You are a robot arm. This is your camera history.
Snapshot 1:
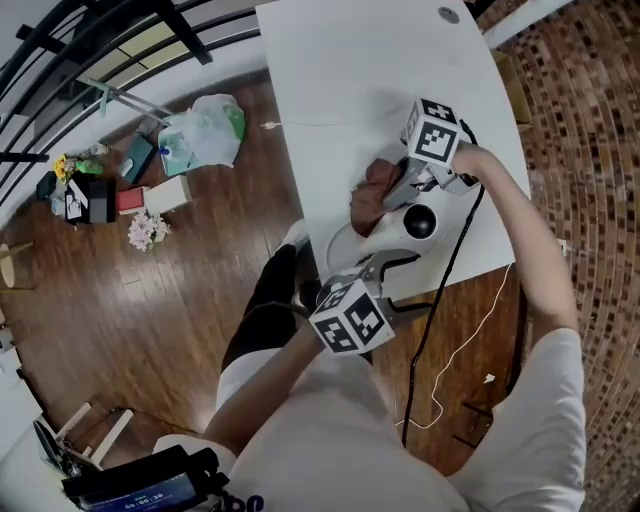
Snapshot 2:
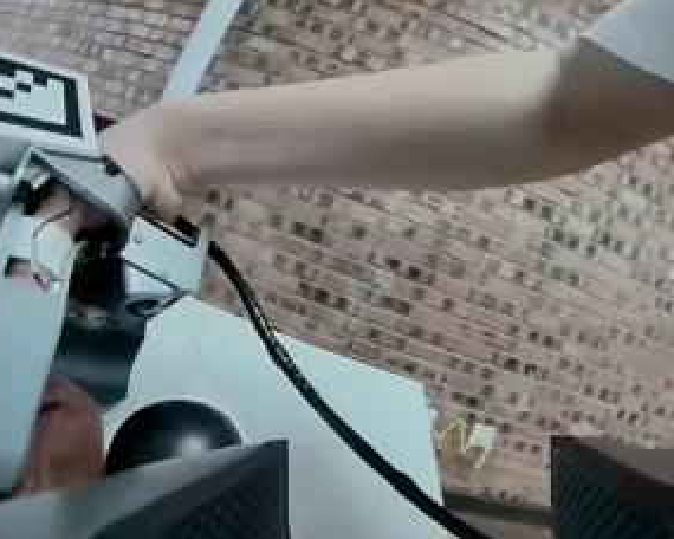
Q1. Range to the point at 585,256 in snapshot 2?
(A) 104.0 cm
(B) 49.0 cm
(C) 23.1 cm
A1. A

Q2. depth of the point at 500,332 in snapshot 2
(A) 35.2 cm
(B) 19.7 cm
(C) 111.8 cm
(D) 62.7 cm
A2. C

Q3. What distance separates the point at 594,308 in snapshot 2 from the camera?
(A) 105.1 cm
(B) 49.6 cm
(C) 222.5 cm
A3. A

